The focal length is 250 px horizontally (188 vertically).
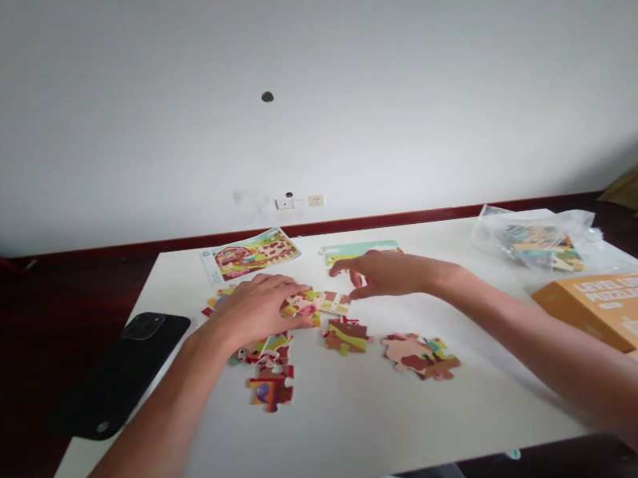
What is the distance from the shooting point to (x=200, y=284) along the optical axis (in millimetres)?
444

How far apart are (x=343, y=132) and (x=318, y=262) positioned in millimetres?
1066

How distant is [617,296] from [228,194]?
1.355 meters

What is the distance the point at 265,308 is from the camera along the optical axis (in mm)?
316

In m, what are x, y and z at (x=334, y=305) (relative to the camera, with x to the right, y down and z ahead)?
(0.025, 0.142, 0.391)

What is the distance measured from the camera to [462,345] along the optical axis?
12.87 inches

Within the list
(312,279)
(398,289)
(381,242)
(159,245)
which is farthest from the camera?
(159,245)

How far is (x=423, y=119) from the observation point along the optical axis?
4.136 ft

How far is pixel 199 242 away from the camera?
139.6 centimetres

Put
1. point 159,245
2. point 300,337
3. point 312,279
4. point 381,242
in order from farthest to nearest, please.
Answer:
point 159,245 → point 381,242 → point 312,279 → point 300,337

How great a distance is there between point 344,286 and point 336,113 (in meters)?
1.166

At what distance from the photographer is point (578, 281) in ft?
1.139

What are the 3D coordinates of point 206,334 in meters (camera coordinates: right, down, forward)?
(-0.123, 0.138, 0.264)

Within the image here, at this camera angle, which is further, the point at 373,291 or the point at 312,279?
the point at 312,279

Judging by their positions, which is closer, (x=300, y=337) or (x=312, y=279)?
(x=300, y=337)

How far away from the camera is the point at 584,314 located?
0.312 meters

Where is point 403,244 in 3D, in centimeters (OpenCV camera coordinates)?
(17.8, 1.6, 51.5)

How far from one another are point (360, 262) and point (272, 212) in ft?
3.714

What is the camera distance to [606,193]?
5.314 ft

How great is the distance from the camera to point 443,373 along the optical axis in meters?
0.298

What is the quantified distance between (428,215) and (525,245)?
4.018 feet

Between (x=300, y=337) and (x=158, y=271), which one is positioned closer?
(x=300, y=337)

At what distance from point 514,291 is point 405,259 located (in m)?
0.260
